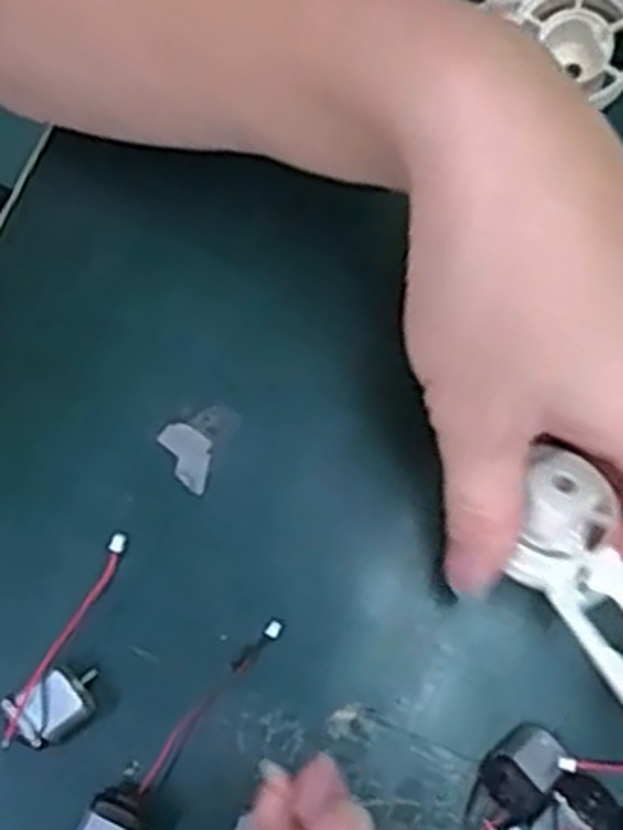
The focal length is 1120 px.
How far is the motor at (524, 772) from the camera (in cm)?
33.7
